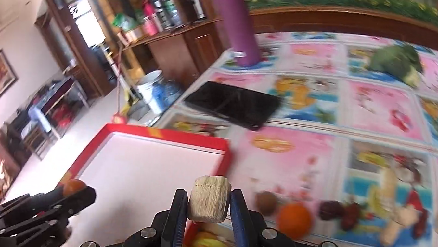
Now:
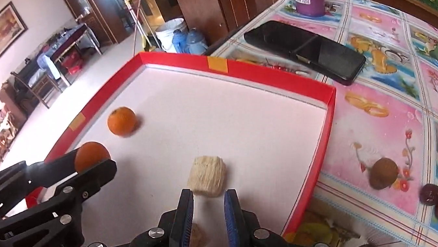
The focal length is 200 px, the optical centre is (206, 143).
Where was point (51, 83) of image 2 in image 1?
[43, 135]
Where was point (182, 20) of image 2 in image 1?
[160, 72]
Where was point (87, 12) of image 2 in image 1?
[73, 65]
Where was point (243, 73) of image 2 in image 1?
[171, 137]
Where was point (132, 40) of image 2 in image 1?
[115, 93]
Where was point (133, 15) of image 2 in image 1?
[115, 69]
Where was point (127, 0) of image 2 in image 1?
[109, 54]
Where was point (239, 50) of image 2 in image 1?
[178, 114]
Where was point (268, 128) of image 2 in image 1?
[184, 176]
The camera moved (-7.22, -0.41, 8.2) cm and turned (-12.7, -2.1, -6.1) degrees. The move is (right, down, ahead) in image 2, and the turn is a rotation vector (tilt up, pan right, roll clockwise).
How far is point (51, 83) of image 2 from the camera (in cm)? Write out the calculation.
Match in image 1: (43, 135)
Lens distortion: too large to triangulate
Depth by eye: about 247.9 cm
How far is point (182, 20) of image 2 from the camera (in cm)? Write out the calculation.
Match in image 1: (160, 72)
Lens distortion: too large to triangulate
Depth by eye: about 154.4 cm
